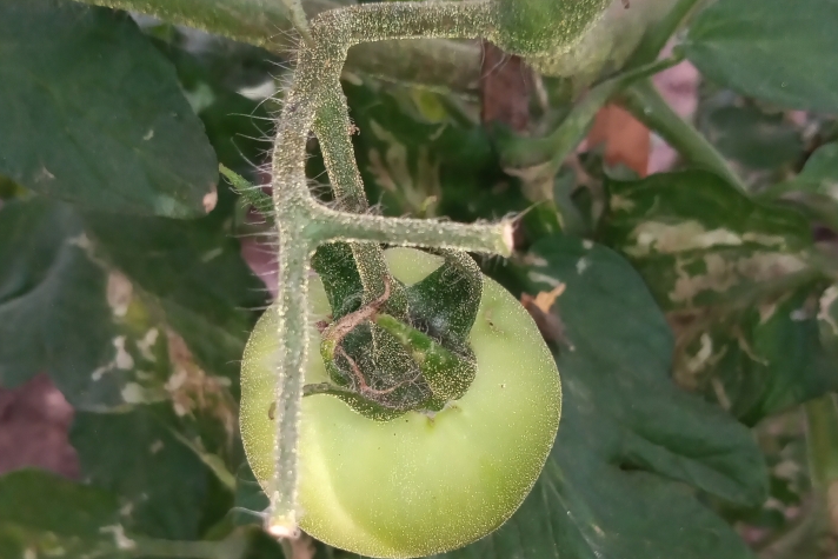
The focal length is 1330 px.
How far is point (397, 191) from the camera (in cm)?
27.4
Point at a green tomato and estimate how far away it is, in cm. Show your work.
Position in the image: (414, 450)
Opposite edges: (253, 472), (558, 404)
Size in the image = sqrt((558 - 253)^2 + (472 - 404)^2) = 312 px
Physical size ≈ 4.8 cm
Depth = focal length * physical size / size in the image = 1330 * 4.8 / 312 = 20.5 cm
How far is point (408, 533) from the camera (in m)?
0.204
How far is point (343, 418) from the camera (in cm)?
20.2
